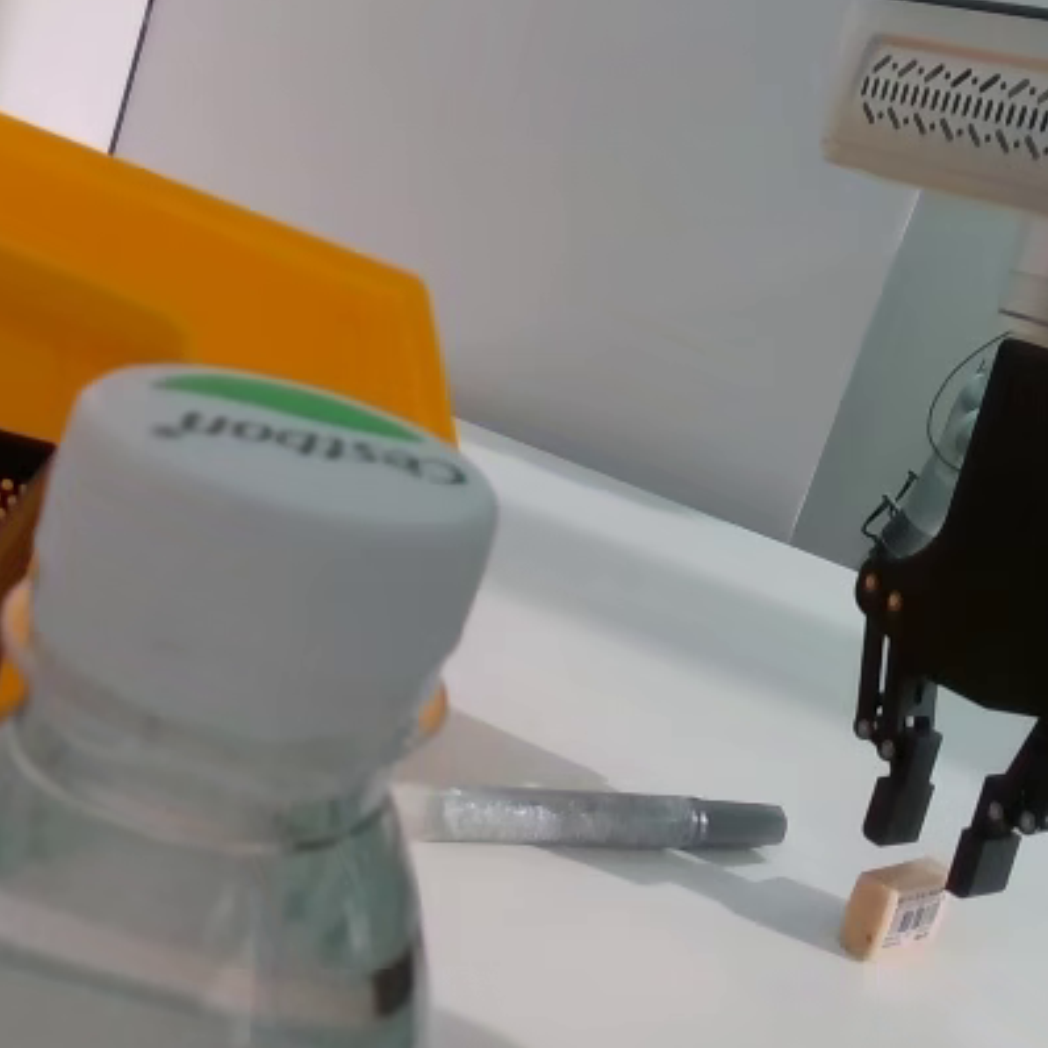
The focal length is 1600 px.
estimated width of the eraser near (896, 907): 32 millimeters
